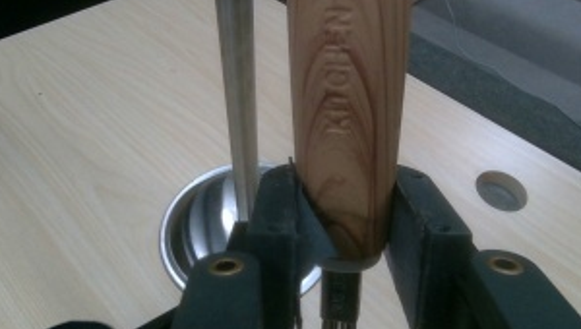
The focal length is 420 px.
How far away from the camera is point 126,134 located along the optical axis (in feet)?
1.388

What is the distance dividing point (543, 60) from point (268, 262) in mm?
2026

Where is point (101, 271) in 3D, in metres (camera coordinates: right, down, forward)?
(-0.147, 0.084, 0.330)

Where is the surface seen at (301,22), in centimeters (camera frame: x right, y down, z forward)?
(0.2, -2.7, 8.0)

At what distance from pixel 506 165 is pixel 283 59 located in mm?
277

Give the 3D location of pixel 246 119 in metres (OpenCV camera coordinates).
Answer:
(-0.027, -0.028, 0.262)

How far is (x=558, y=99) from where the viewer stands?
1585mm

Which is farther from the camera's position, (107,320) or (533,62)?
(533,62)

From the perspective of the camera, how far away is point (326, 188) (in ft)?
0.292

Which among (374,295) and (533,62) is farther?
(533,62)

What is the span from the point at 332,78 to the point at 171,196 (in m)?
0.320

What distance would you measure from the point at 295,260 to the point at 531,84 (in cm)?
185.7

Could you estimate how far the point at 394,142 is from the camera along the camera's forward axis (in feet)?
0.288

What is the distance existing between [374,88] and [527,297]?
4.4 centimetres

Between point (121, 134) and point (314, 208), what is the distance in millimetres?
376

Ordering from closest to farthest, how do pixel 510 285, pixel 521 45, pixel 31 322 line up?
pixel 510 285
pixel 31 322
pixel 521 45

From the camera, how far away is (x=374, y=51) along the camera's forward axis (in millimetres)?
79

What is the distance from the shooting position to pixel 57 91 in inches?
18.00

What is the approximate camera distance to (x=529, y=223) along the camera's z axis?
373 millimetres

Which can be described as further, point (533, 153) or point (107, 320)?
point (533, 153)

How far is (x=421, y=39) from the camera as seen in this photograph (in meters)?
1.789

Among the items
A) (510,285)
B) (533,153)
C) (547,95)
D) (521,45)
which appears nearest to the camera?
(510,285)

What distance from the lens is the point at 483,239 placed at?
0.360m
